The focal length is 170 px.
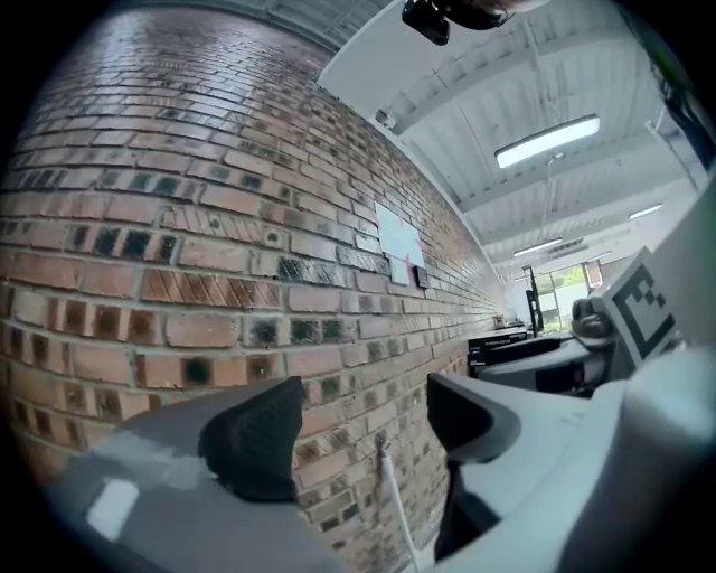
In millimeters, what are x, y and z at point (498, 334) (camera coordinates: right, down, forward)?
(858, 272, 890)

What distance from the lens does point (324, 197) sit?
1.381 ft

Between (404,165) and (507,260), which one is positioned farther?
(507,260)

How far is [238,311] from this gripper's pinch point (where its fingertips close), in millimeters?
245

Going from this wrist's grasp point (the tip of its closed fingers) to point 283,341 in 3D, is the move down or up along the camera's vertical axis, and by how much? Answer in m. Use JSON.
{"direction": "down", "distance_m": 0.036}

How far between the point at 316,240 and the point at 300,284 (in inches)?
4.63

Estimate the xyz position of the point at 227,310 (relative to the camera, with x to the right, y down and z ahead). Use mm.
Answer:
(-214, 31, 226)

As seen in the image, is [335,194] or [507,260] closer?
[335,194]

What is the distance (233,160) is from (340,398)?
1.870 ft

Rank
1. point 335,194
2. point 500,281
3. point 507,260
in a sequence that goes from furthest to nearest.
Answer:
point 500,281 → point 507,260 → point 335,194

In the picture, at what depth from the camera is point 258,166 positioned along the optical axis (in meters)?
0.30

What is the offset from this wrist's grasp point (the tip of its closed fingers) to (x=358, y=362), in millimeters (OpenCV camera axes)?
(-18, 110, 263)

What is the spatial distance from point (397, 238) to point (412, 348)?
0.40 m

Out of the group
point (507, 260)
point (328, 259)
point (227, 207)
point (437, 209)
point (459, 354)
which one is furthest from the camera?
point (507, 260)

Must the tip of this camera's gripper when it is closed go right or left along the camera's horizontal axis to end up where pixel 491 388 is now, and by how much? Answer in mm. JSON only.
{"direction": "right", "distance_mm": 46}

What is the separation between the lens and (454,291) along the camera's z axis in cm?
95.3

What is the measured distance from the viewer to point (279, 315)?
0.926ft

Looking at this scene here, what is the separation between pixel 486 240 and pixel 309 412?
390.7 centimetres

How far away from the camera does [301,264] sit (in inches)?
13.17

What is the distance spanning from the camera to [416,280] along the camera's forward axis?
640 mm

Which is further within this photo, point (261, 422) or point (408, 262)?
point (408, 262)

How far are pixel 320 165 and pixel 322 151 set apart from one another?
0.08 metres

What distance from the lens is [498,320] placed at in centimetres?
201.3

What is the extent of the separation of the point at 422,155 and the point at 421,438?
7.008 feet

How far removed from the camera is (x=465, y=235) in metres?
1.76

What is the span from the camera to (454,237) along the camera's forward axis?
4.255 ft

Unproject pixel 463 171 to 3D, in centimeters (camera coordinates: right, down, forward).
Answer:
(117.8, -140.1, 156.7)
